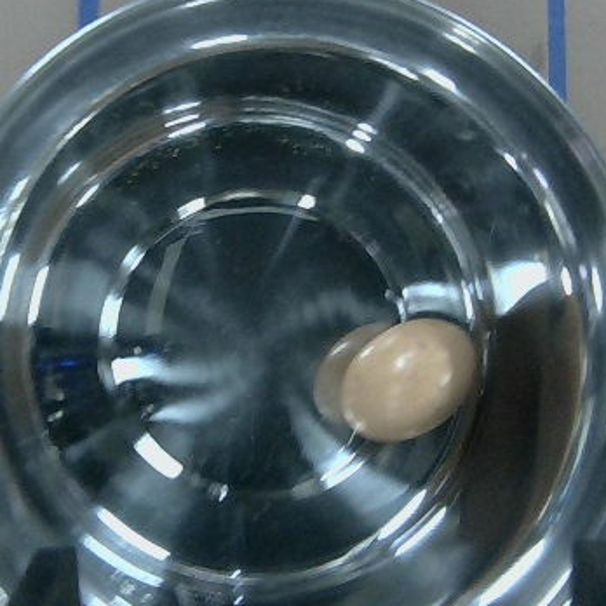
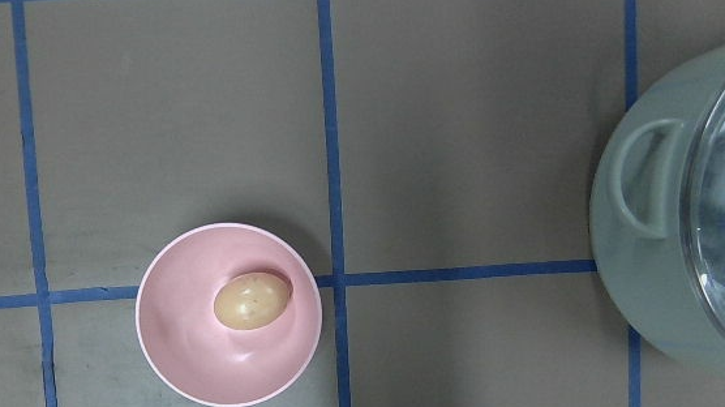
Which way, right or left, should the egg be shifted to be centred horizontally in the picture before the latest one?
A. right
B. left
B.
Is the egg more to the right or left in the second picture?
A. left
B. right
A.
